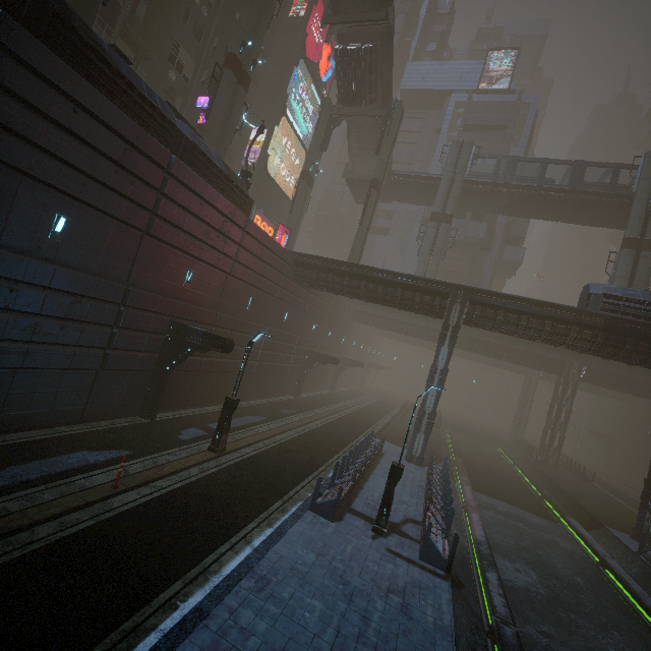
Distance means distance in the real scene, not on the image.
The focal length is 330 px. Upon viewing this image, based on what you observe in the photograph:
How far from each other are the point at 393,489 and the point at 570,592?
9.71 m

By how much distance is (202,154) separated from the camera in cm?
1616

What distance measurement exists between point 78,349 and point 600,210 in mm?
43076

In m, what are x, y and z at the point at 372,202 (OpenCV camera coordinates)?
(4.47, -11.57, 30.73)

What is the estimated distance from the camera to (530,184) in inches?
1304

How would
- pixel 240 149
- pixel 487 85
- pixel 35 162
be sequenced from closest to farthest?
pixel 35 162 → pixel 240 149 → pixel 487 85

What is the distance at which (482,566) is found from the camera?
1231cm

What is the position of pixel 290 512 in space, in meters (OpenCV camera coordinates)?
(-1.23, 6.54, 11.40)

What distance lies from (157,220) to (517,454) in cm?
4630

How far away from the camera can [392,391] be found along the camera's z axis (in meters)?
72.5

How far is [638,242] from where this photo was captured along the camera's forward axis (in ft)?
90.9

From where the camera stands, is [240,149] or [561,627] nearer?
[561,627]

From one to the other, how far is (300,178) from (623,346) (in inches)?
1144

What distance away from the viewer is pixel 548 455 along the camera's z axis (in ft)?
117

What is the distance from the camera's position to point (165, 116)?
13789mm

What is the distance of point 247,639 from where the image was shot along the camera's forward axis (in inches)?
252

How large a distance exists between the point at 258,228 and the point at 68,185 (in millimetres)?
10963

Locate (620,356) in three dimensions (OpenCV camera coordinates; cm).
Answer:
(1722, 181, 1897)

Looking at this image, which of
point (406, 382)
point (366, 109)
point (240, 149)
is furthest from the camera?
point (406, 382)

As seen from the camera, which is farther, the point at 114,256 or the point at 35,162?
the point at 114,256

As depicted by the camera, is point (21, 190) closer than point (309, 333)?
Yes

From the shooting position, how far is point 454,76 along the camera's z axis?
5253 cm

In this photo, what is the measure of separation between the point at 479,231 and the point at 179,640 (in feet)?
152
